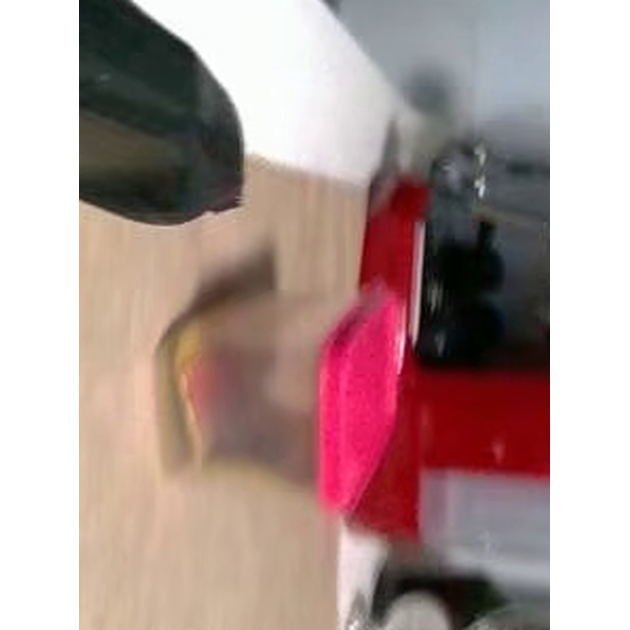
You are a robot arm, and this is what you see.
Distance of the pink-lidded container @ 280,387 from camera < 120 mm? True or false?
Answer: false
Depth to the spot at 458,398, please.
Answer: I'd estimate 539 mm.
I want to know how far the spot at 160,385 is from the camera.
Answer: The camera is 287 mm from the spot at 160,385.
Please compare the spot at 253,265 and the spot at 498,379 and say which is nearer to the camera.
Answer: The spot at 253,265, I think.
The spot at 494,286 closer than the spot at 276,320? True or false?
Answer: false
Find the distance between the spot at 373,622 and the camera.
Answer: Maybe 651 mm.
